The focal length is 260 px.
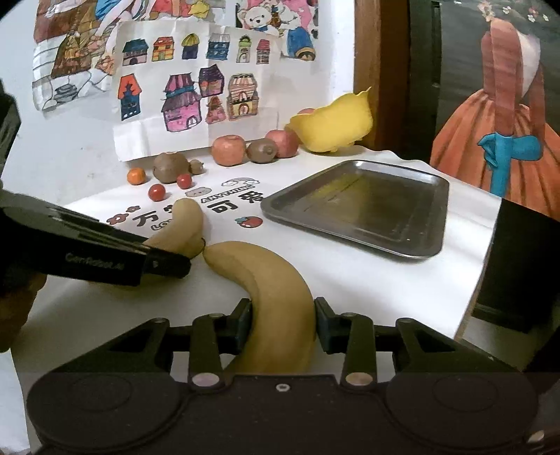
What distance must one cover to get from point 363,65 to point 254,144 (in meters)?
0.401

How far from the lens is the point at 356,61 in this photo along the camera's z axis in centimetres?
56.9

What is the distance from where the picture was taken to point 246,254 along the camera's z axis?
167 millimetres

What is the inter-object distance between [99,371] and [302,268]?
0.594ft

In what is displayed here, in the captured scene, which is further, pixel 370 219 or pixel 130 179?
pixel 130 179

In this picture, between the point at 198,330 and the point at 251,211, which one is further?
the point at 251,211

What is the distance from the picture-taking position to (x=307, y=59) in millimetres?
553

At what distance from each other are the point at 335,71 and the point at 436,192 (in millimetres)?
491

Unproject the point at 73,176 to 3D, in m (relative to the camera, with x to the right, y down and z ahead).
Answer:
(-0.348, -0.108, 0.324)

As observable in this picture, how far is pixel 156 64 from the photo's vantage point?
0.339 metres

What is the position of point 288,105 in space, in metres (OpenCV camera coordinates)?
(0.015, -0.332, 0.582)

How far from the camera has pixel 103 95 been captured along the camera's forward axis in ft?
0.996

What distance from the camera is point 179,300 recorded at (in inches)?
7.24

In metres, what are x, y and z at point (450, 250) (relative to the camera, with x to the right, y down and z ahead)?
(0.180, 0.010, 0.240)

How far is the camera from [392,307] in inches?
7.00

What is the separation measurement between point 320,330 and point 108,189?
0.433 metres

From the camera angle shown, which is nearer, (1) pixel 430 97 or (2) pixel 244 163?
(2) pixel 244 163

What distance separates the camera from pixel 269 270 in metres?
0.148

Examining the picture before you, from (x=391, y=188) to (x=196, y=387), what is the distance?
0.403 meters

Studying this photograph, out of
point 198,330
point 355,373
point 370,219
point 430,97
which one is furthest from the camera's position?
point 430,97

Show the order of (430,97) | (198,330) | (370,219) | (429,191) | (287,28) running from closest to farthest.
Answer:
(198,330) → (370,219) → (429,191) → (287,28) → (430,97)

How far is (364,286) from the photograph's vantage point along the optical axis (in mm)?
198

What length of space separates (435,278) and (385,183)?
242 mm
